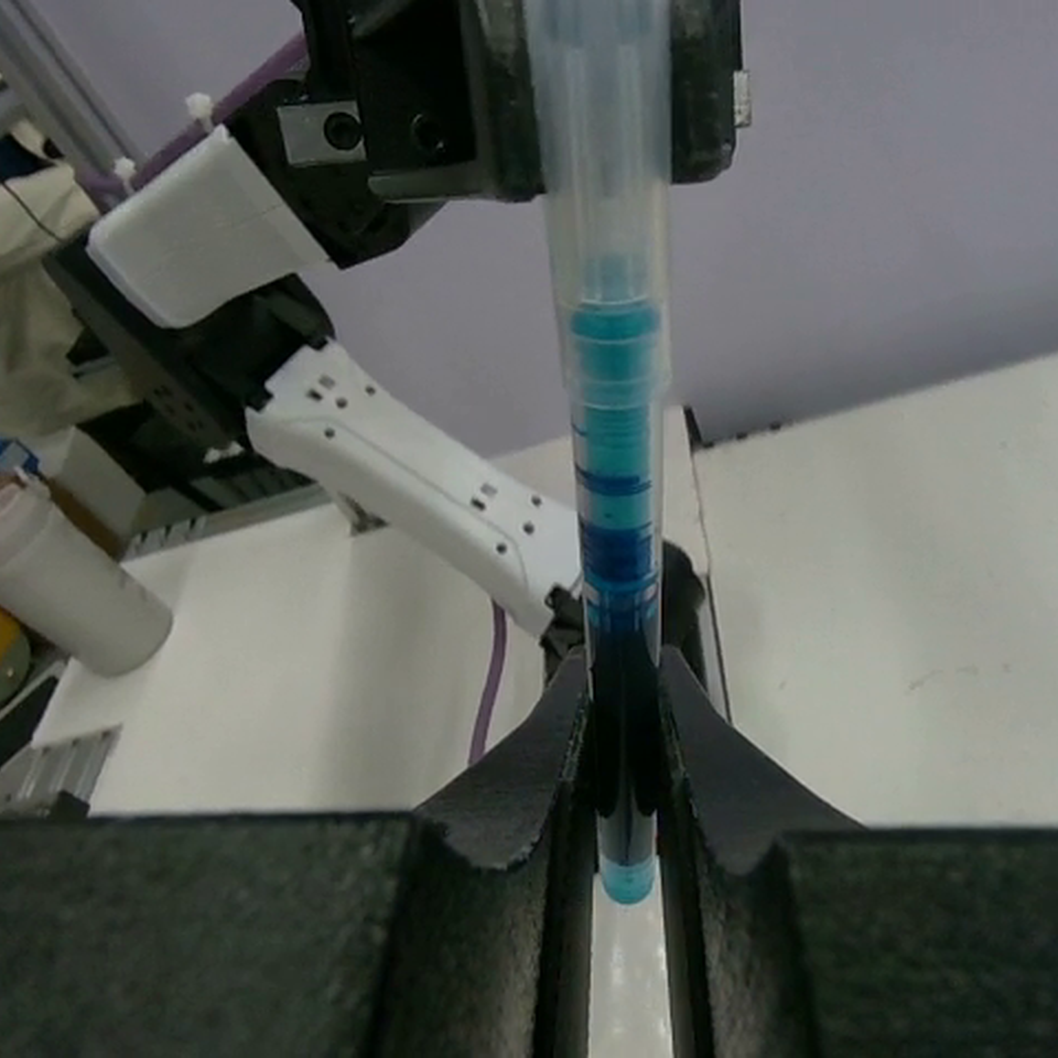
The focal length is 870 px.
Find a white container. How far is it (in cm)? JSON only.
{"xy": [14, 549], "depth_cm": 64.9}
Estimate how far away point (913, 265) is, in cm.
67.0
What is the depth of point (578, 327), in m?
0.087
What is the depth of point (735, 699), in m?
0.563
